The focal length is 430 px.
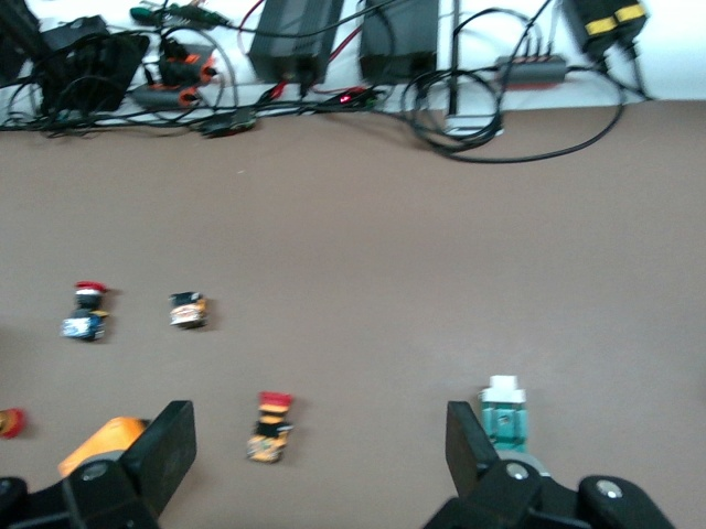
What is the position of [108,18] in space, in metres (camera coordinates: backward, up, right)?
(-0.847, 0.502, -0.494)

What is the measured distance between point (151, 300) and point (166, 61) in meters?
0.407

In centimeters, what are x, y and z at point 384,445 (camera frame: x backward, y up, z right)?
(-48.0, -19.9, 3.2)

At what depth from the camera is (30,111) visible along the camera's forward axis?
0.786m

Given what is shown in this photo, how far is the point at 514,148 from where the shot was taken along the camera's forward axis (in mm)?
587

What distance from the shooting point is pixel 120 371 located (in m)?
0.567

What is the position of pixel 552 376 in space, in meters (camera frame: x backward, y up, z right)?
(-0.477, -0.120, 0.220)

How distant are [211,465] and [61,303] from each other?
1.117 feet

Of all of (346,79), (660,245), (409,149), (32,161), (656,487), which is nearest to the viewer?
(656,487)

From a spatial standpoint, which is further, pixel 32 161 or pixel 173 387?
pixel 32 161

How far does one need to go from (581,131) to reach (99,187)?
2.417ft

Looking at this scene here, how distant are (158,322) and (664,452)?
24.29 inches

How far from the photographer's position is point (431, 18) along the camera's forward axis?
24.81 inches

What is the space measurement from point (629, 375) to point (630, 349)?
2.8 cm

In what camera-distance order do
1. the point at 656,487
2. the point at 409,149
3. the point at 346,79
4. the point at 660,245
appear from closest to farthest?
1. the point at 656,487
2. the point at 660,245
3. the point at 409,149
4. the point at 346,79

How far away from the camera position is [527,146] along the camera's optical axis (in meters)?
0.585

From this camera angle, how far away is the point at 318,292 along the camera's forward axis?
22.07 inches

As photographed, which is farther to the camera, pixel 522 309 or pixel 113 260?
pixel 113 260

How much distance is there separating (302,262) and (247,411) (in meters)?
0.201

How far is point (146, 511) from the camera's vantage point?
84 mm

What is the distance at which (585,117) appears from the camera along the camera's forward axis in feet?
1.923

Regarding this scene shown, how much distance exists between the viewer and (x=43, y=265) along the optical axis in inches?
25.77

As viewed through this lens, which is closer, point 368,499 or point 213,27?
point 368,499
